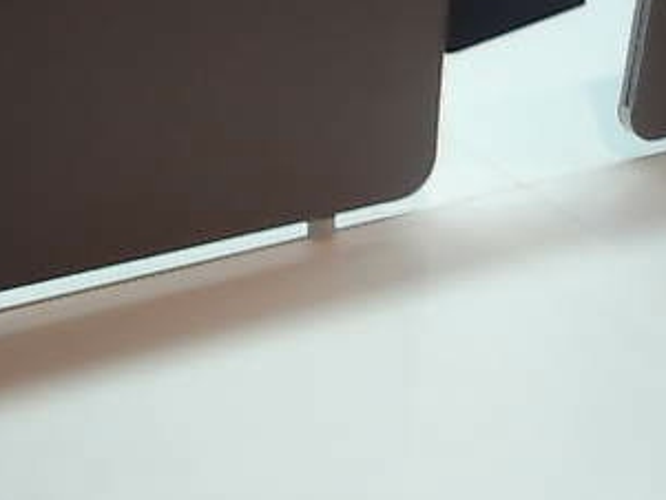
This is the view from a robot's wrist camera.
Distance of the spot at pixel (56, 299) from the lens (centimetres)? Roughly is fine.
I'd say 74 centimetres.
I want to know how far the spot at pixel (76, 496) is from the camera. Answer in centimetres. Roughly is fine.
It's 56 centimetres away.
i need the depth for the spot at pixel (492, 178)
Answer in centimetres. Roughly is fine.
I'd estimate 92 centimetres.
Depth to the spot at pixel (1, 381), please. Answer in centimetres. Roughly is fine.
Its depth is about 65 centimetres.
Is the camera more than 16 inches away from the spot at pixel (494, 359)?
Yes.
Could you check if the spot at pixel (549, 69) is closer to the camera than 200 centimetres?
Yes.
